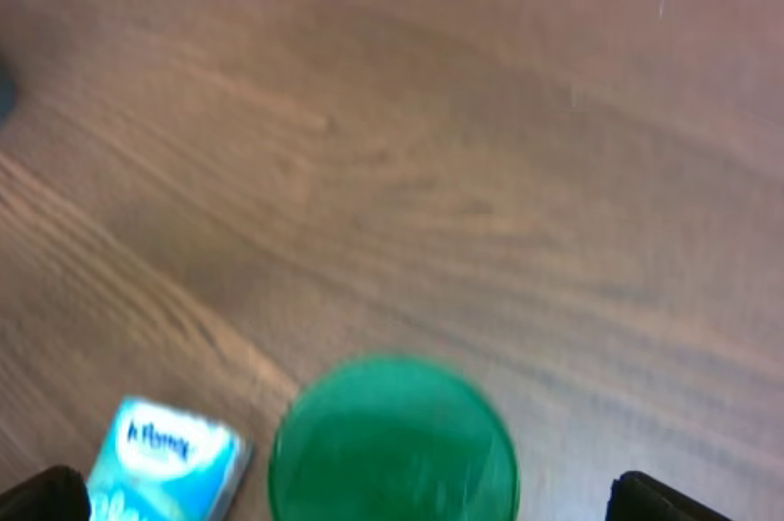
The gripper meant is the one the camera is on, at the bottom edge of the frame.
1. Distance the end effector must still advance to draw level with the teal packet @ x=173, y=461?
8.5 centimeters.
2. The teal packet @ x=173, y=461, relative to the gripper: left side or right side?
Confirmed: left.
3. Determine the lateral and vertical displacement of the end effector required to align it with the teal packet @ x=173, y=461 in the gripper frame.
The gripper should go 6.6 centimeters to the left and 6.7 centimeters down.
